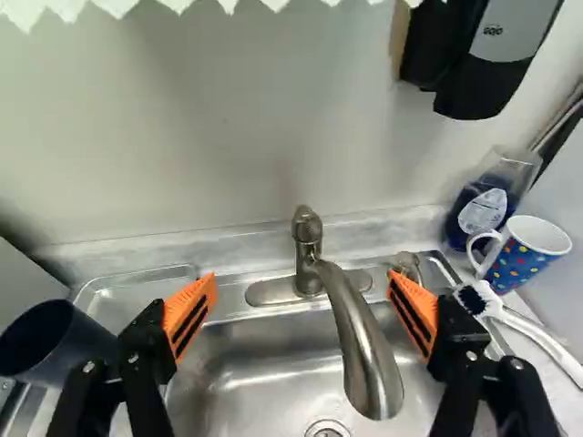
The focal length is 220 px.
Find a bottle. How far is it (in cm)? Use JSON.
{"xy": [488, 199], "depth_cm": 37.4}
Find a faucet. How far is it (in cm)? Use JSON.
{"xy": [373, 384], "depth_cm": 17.6}
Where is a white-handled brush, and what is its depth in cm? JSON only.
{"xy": [476, 296], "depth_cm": 37.1}
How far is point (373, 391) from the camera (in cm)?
17.5
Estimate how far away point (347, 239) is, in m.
0.479
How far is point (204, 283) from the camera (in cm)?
16.1
